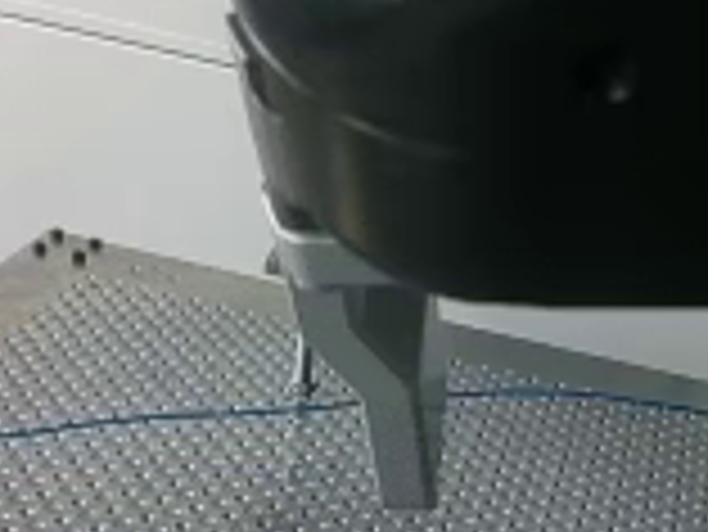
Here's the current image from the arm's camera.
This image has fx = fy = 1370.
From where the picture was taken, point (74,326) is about 1.0 meters away.
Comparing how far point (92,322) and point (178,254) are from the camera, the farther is point (178,254).
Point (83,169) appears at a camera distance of 1.6 meters.
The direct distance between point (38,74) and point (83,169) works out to 0.1 meters.
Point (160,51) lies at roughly 1.6 meters from the camera.
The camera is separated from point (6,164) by 1.7 meters.
